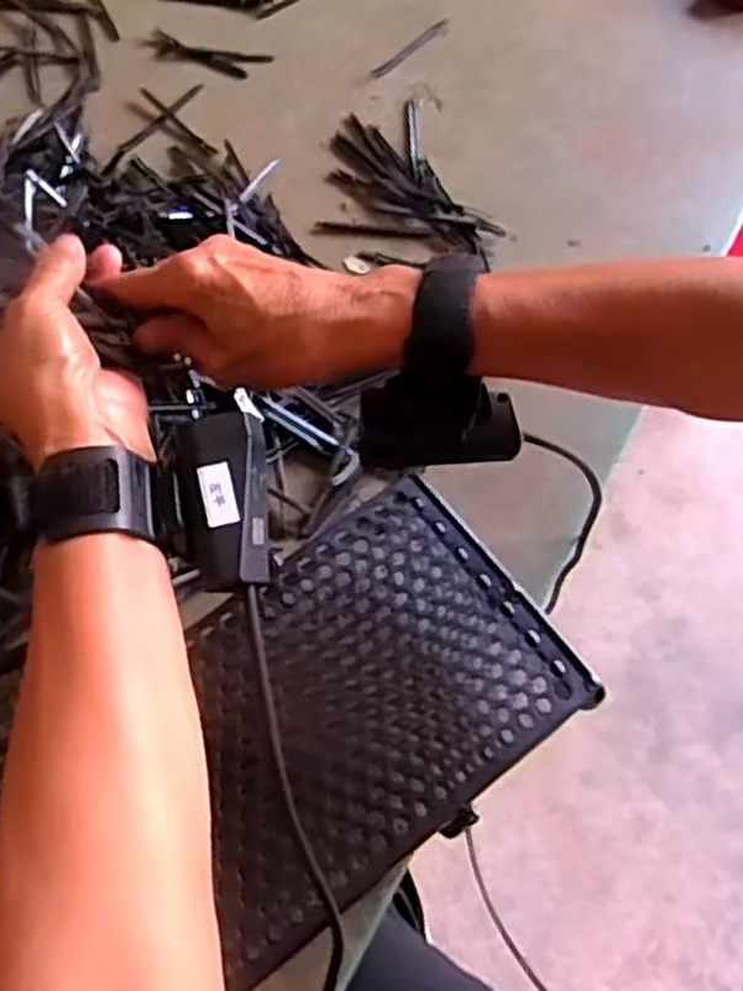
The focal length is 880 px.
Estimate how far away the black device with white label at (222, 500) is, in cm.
35.4
